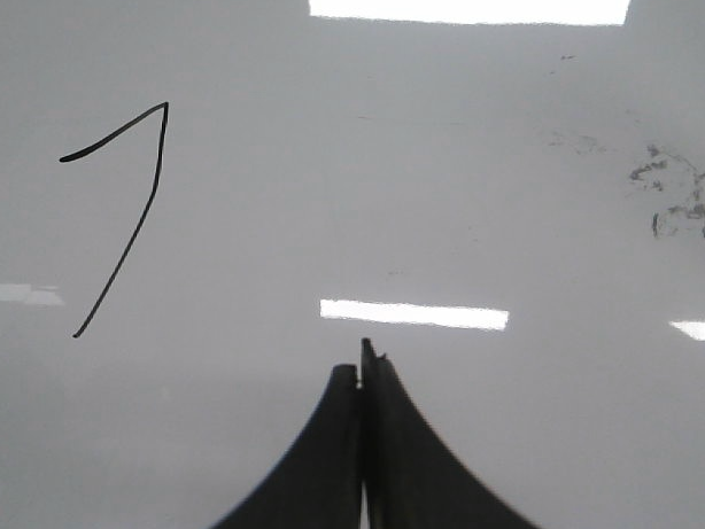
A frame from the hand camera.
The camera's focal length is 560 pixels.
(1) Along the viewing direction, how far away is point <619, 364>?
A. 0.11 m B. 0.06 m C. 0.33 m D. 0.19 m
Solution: C.
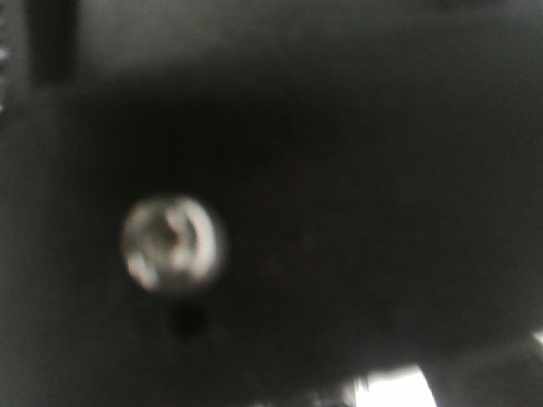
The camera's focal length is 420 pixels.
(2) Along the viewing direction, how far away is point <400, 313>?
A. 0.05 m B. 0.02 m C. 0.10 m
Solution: C.
